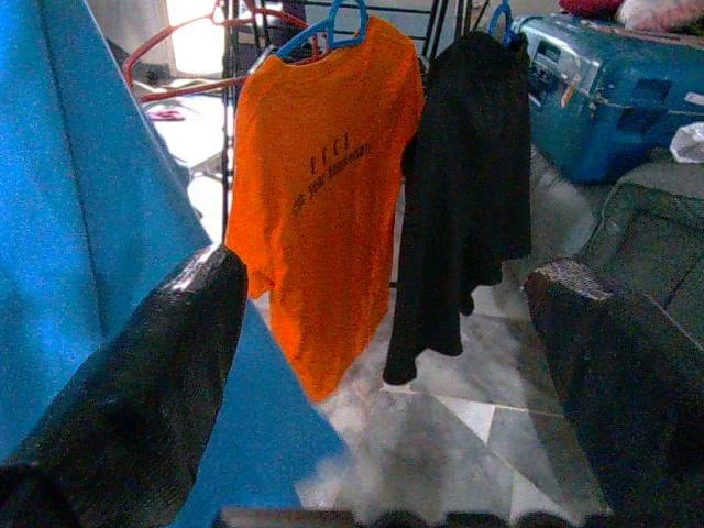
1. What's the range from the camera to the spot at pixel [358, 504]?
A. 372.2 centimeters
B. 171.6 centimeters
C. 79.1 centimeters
C. 79.1 centimeters
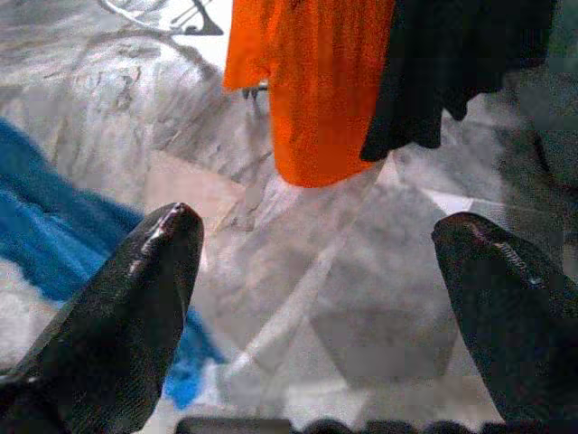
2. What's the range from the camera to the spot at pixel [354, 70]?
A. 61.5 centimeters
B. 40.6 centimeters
A. 61.5 centimeters
